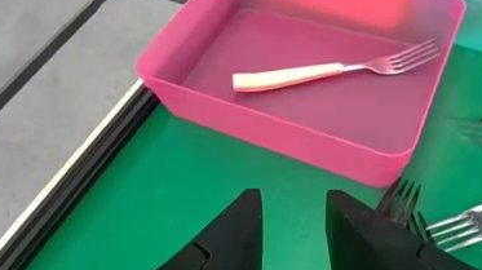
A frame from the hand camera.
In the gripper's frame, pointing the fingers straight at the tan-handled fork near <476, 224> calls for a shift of 160 mm right and 119 mm down.
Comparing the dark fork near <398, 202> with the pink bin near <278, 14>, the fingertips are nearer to the dark fork.
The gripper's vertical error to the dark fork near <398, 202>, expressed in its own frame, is 111 mm down.
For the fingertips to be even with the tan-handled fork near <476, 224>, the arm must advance 183 mm.
